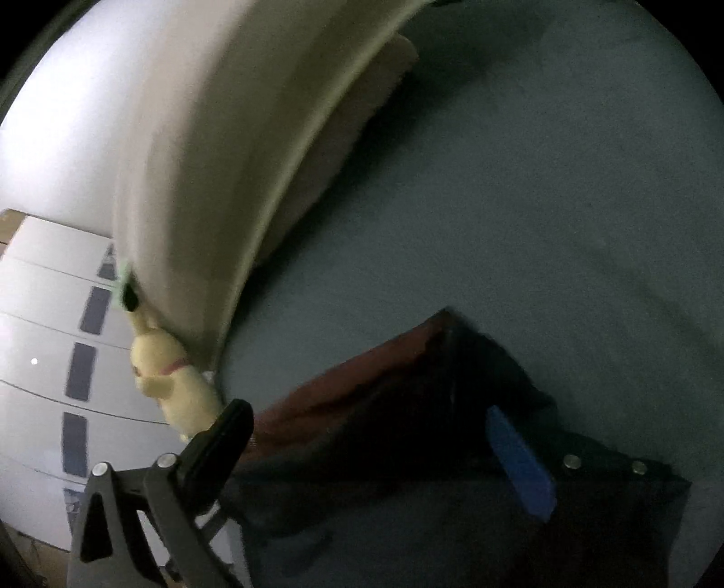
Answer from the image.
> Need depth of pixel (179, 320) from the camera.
It's 509 millimeters away.
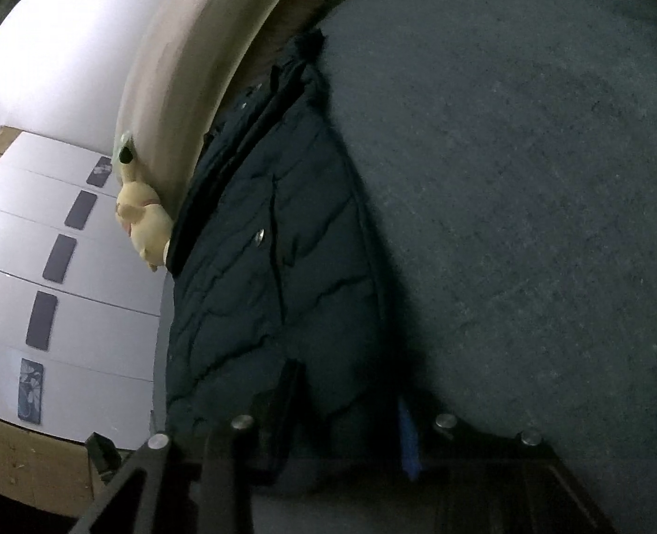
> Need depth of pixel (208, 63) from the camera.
It's 518 millimeters away.
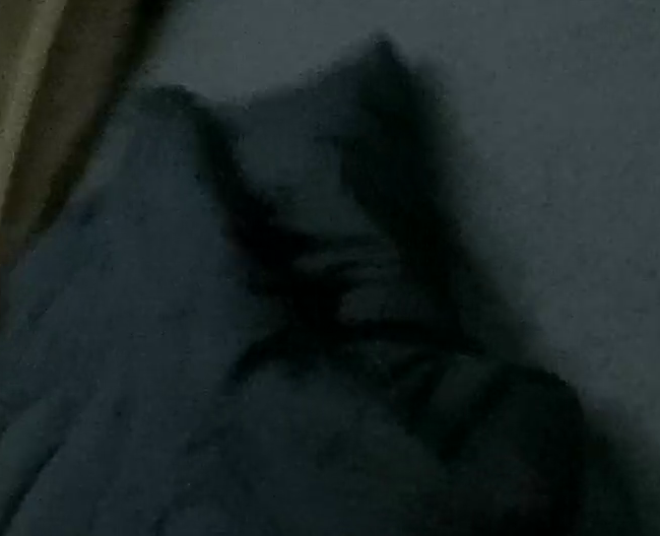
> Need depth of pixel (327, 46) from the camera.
It's 360 millimeters away.
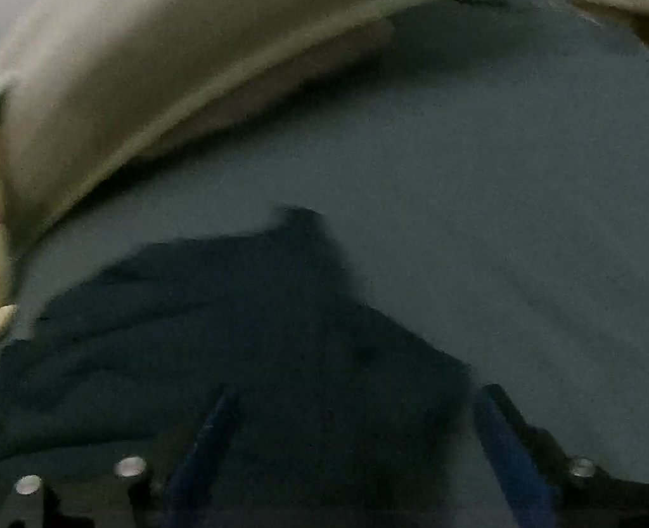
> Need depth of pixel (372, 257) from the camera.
It's 361 millimeters away.
